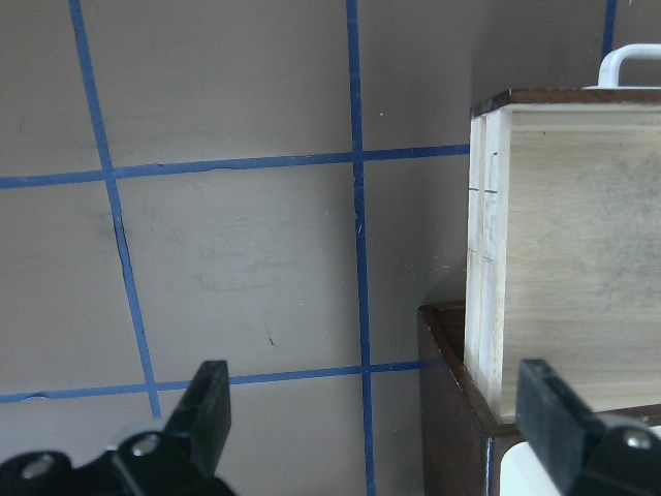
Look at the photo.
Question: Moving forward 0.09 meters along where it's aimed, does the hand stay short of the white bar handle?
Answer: Yep

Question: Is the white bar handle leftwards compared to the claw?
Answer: Nope

